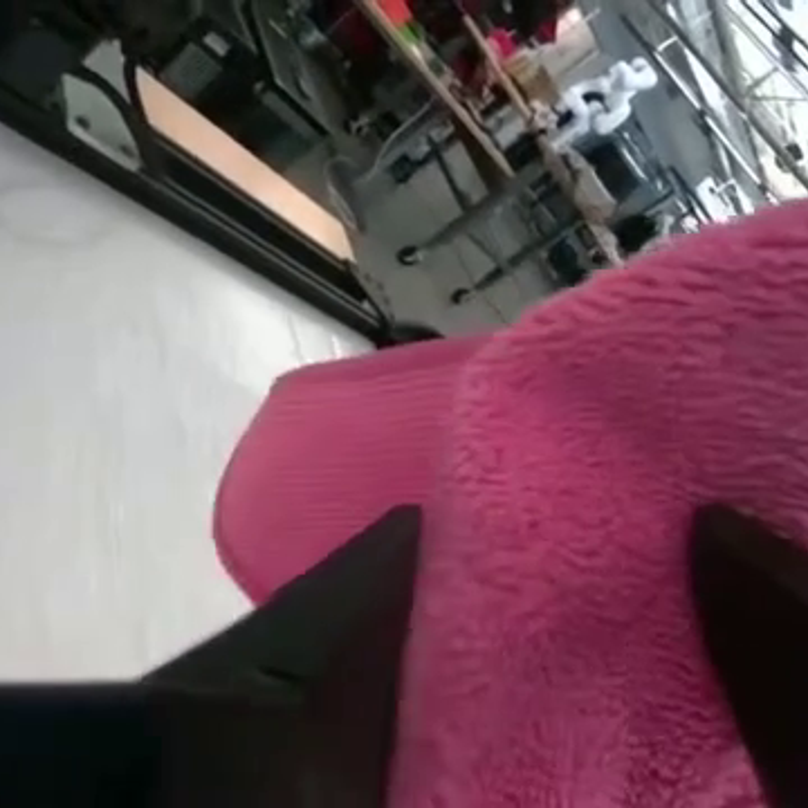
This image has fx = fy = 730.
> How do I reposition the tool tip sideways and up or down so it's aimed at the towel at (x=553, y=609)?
Left by 2 mm and down by 5 mm.
